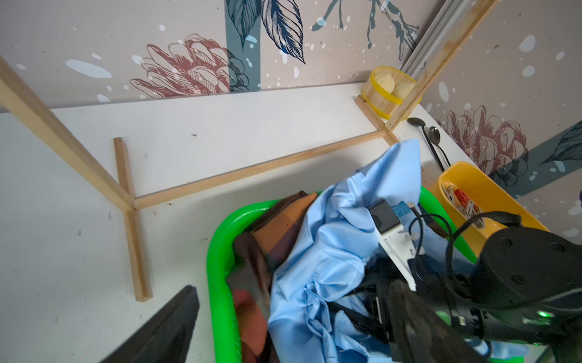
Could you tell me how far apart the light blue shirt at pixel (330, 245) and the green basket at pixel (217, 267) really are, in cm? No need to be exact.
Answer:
Somewhere around 14 centimetres.
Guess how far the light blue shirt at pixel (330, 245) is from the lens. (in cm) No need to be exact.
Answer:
The camera is 23 centimetres from the light blue shirt at pixel (330, 245).
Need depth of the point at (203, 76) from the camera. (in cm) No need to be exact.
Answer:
Estimated at 52 centimetres.
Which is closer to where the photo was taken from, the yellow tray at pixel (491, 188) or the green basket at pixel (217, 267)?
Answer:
Pretty sure it's the green basket.
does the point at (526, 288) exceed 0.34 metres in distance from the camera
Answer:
no
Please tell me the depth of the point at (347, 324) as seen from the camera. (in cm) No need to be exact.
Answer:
23 centimetres.
